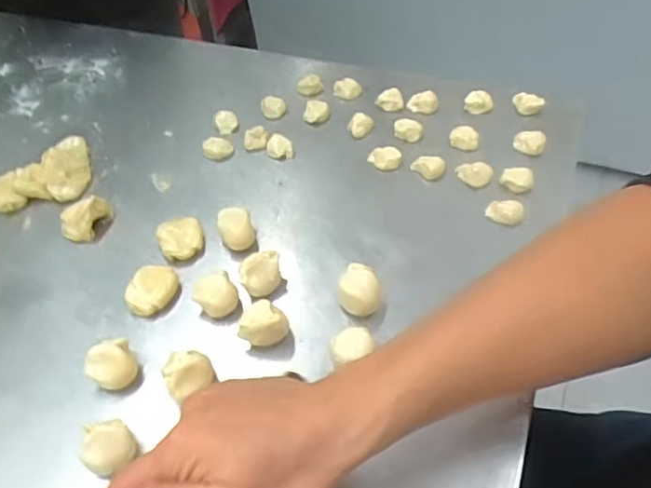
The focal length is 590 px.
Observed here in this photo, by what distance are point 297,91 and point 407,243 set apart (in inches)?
9.66

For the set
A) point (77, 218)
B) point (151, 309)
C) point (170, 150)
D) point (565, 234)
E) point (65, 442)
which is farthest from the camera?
point (170, 150)

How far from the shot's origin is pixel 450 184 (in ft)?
1.79

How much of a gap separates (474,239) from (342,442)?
0.27 meters

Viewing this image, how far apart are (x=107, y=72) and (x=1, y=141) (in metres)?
0.15

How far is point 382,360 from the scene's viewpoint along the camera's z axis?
32.7 centimetres

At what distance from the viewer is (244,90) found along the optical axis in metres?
0.66

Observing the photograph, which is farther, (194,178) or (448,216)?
(194,178)

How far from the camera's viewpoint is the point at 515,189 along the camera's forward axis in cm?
53.1

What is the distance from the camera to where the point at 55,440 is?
42.0 cm

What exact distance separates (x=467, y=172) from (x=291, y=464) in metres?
0.34

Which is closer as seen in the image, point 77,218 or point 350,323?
point 350,323

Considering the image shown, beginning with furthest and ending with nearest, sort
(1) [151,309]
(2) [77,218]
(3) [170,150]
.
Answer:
(3) [170,150]
(2) [77,218]
(1) [151,309]

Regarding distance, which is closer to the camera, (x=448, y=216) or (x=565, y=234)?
(x=565, y=234)

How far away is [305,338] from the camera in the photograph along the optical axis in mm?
454

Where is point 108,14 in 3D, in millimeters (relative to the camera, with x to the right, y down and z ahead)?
(-391, -414, 1061)

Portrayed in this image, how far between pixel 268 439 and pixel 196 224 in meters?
0.27

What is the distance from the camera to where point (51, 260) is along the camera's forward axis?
529mm

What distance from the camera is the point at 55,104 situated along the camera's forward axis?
682 millimetres

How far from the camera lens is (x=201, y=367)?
1.395ft

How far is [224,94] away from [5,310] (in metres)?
0.32

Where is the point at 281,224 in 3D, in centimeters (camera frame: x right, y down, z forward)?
(-3.9, -1.7, 52.9)

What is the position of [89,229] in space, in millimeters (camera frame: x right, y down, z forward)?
(-216, -13, 539)
